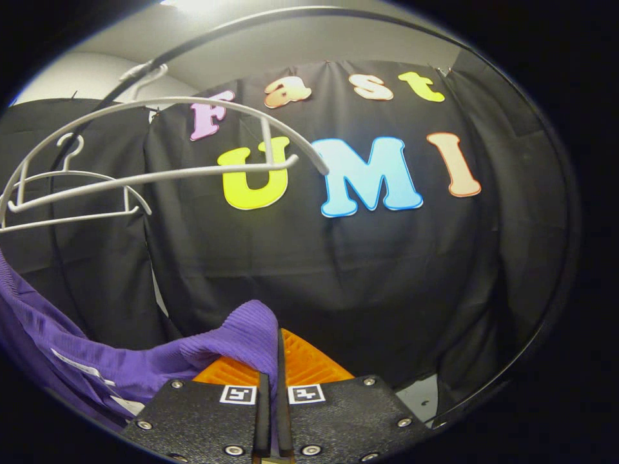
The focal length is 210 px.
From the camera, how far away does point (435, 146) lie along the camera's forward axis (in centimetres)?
58.8

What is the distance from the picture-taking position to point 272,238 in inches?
26.59

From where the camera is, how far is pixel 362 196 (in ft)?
2.078

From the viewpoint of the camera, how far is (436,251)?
0.586m

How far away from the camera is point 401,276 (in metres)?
0.601

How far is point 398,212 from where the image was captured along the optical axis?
1.999ft

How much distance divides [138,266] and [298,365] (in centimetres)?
98.3

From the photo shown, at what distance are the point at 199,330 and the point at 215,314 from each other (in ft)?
0.563

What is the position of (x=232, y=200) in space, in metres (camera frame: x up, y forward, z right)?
(0.132, 0.711, -0.279)

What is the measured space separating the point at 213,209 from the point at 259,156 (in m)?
0.300

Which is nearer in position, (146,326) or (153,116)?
(146,326)

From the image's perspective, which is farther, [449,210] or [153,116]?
[153,116]

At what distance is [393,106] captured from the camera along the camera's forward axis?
63.2cm

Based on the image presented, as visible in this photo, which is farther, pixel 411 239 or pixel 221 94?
pixel 221 94

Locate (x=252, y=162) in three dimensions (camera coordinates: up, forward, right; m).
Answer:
(0.321, 0.762, -0.219)

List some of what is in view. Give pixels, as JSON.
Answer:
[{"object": "garment", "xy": [129, 367]}]

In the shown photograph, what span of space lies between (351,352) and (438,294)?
391mm

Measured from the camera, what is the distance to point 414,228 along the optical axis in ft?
1.967
